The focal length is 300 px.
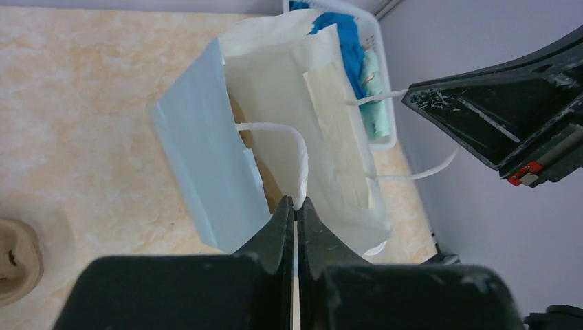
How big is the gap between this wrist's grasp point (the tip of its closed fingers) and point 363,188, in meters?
0.154

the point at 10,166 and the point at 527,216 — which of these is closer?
the point at 10,166

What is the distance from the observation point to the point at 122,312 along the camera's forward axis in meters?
0.030

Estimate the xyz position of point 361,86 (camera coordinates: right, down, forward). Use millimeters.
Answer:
(148, -180, 676)

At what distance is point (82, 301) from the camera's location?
0.101 ft

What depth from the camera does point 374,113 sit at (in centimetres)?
67.1

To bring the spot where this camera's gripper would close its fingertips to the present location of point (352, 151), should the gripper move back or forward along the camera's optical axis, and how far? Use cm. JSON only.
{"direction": "forward", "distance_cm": 14.1}

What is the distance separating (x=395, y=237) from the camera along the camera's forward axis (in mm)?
751

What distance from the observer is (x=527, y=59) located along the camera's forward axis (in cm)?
18.7

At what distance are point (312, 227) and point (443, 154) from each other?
2.656ft

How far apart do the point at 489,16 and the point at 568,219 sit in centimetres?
46.0

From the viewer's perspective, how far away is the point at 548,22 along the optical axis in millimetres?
566

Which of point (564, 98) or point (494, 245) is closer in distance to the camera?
point (564, 98)

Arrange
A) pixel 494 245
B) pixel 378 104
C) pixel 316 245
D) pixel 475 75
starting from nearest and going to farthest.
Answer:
1. pixel 316 245
2. pixel 475 75
3. pixel 378 104
4. pixel 494 245

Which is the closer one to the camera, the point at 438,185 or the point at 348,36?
the point at 348,36

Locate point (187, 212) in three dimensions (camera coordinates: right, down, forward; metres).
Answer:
(-0.195, 0.084, 0.531)

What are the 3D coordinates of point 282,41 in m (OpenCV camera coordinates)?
(-0.012, -0.108, 0.260)

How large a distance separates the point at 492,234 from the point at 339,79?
2.280 ft

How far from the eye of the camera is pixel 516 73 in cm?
17.8

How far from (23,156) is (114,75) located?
188mm

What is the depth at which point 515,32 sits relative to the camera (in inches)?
24.05

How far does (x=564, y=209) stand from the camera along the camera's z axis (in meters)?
0.610

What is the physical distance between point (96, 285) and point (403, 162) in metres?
0.852

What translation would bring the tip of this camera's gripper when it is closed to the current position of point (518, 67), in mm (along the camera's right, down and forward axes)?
(140, -81, 36)

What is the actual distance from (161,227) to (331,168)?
354mm

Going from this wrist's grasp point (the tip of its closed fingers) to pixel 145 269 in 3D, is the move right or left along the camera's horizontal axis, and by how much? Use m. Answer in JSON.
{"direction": "left", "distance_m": 0.017}

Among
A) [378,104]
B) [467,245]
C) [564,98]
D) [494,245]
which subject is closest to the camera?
[564,98]
